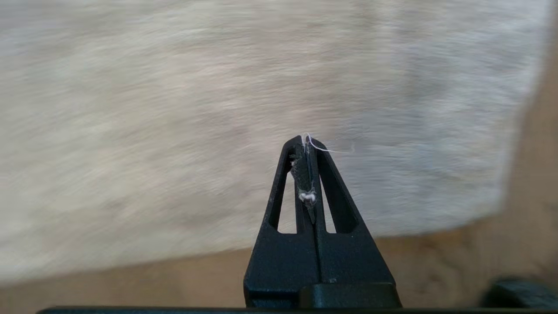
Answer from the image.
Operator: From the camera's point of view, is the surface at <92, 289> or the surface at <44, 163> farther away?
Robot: The surface at <92, 289>.
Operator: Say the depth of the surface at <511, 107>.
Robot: Roughly 307 mm.
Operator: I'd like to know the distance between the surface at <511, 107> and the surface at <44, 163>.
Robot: Roughly 561 mm.
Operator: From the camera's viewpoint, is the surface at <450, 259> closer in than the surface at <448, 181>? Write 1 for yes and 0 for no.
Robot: 0
